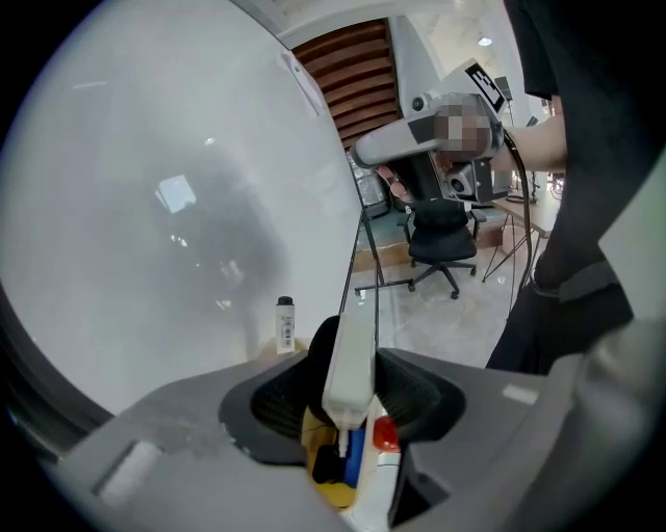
the white eraser @ (354,333) depth estimate = 10.0 cm
the point at (274,366) depth from viewpoint = 7.6 cm
the point at (273,139) depth estimate = 22.0 cm
